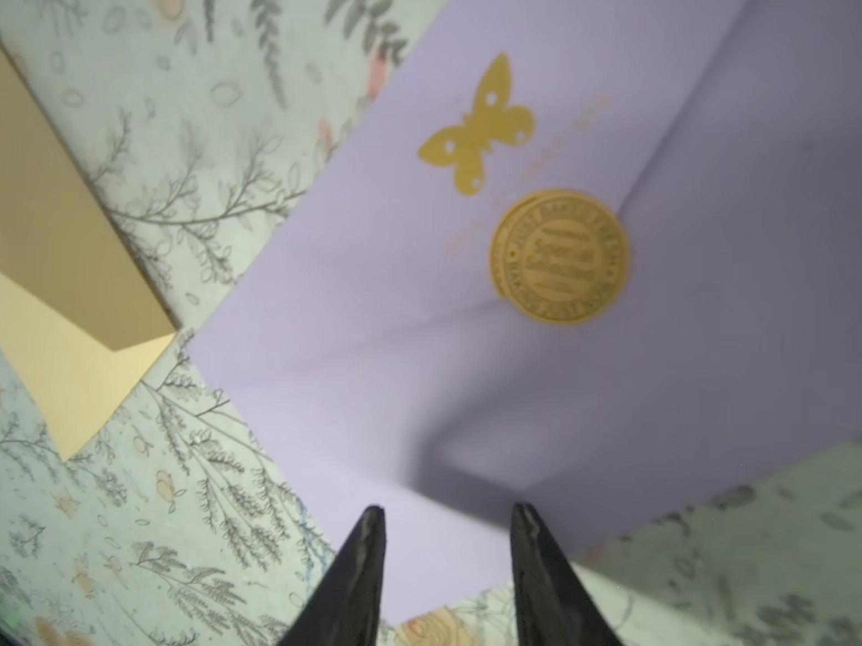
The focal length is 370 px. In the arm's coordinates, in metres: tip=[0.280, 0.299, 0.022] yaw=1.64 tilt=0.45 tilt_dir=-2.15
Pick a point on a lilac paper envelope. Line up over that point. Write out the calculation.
Lilac paper envelope: at (382, 355)
Where the gripper would land: (460, 504)
Error right in the picture ≈ -0.022 m
Error up in the picture ≈ 0.038 m
Picture right, in the arm's axes = (cos(yaw), sin(yaw)) = (cos(1.64), sin(1.64)) = (-0.069, 0.998)
Picture up, in the arm's axes = (-sin(yaw), cos(yaw)) = (-0.998, -0.069)
Move = error right × picture right + error up × picture up = -0.022 × (-0.069, 0.998) + 0.038 × (-0.998, -0.069) = (-0.036, -0.025) m
New position = tip + move = (0.280, 0.299) + (-0.036, -0.025) = (0.244, 0.274) m
Distance to move = √((-0.036)² + (-0.025)²) = 0.044 m
Lined up to begin with (within 0.02 m)? 0.044 ≥ 0.02, so no
